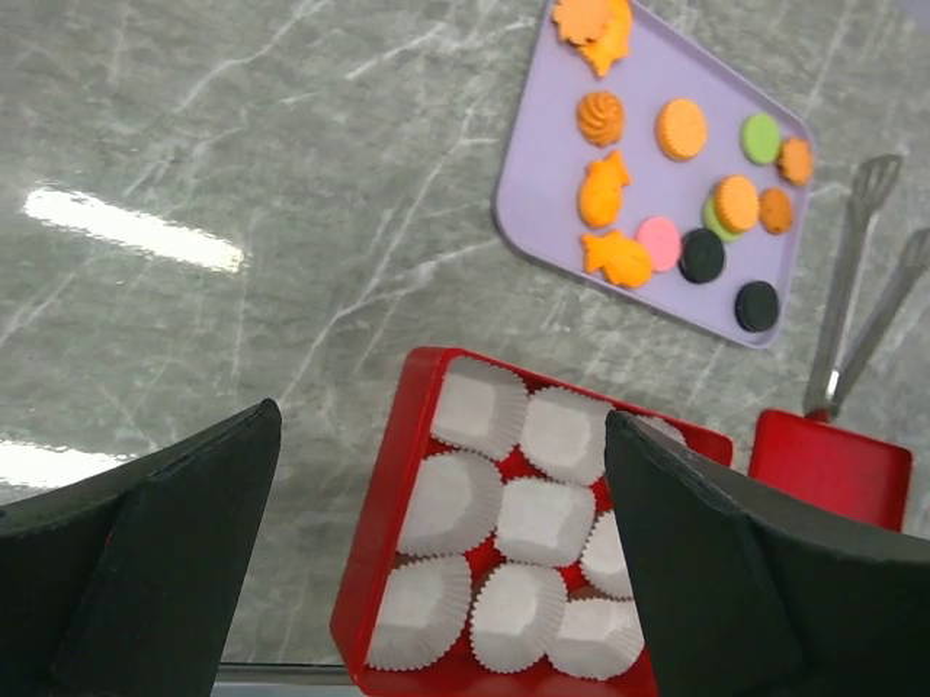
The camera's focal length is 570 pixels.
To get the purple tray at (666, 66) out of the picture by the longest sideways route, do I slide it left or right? left
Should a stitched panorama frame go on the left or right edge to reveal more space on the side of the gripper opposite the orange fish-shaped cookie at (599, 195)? left
